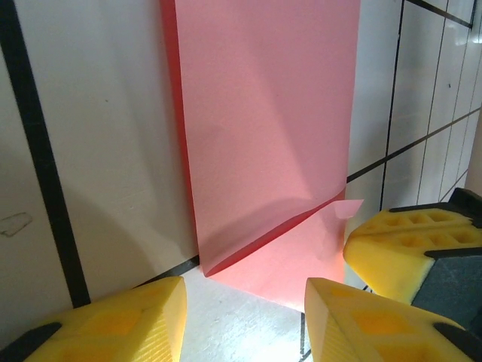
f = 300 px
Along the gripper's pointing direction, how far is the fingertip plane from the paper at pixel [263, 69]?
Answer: Projected onto the approach axis, the distance from the fingertips to the paper comes to 4.2 centimeters.
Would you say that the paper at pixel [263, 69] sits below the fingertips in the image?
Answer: No.
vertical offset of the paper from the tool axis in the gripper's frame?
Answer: In the wrist camera image, the vertical offset of the paper from the gripper's pointing line is 6.1 centimeters up.
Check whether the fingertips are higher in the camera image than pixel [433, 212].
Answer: No.
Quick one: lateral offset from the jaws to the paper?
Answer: Measured sideways from the fingers, the position of the paper is 0.7 centimeters right.
